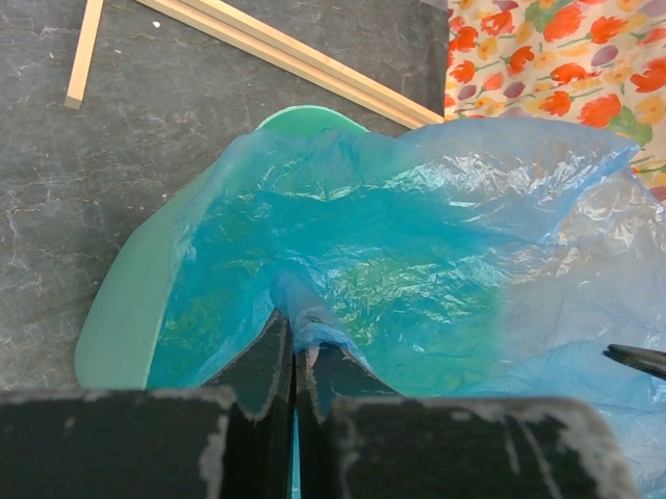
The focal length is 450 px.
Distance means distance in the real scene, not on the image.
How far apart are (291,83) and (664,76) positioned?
15.46 inches

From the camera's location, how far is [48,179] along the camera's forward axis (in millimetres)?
368

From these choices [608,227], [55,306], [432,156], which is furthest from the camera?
[55,306]

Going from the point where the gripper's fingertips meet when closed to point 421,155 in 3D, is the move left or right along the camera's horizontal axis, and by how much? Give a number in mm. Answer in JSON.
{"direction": "right", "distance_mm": 51}

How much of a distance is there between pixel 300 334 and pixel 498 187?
14.3 cm

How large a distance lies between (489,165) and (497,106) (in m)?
0.449

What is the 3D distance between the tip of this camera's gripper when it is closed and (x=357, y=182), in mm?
69

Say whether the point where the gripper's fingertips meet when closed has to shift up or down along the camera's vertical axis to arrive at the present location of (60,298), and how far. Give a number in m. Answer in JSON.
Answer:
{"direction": "down", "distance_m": 0.023}

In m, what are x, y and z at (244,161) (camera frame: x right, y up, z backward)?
(-0.038, 0.037, -0.187)

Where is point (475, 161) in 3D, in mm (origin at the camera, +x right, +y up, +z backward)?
(64, 40, -208)

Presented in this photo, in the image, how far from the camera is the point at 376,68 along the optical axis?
64.2cm

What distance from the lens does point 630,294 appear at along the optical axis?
243 mm

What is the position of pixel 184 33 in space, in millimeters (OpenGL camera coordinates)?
(-157, 229, -464)

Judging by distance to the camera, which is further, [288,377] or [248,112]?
[248,112]

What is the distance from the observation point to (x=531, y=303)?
0.235m

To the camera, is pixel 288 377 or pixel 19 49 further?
pixel 19 49

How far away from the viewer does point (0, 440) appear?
29 mm

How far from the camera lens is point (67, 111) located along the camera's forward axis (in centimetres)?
38.4

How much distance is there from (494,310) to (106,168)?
351 millimetres

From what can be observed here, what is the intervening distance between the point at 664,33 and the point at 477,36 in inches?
8.64

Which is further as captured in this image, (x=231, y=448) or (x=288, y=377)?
(x=288, y=377)

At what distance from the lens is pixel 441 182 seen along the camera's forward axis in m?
0.203

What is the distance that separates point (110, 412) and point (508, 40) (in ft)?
2.237

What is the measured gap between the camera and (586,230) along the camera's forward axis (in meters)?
0.239

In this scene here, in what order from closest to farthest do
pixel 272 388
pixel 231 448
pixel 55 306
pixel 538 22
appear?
1. pixel 231 448
2. pixel 272 388
3. pixel 55 306
4. pixel 538 22

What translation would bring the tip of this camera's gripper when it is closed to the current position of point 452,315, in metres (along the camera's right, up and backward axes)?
(0.071, -0.014, -0.078)

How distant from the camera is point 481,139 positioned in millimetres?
212
